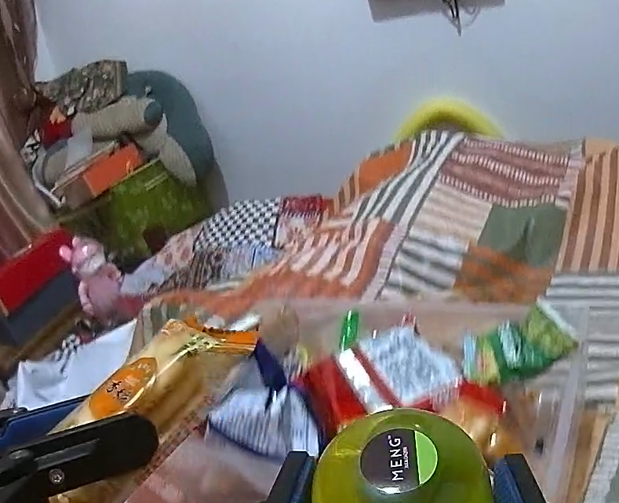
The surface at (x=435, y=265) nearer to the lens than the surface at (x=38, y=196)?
Yep
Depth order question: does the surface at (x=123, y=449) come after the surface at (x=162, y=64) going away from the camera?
Nope
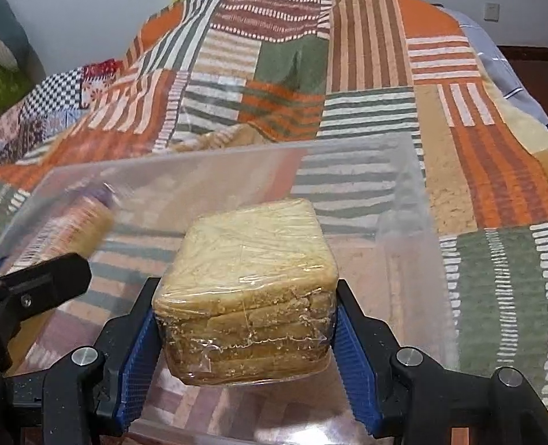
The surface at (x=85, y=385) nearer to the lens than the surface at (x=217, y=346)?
Yep
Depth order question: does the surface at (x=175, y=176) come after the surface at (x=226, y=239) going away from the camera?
Yep
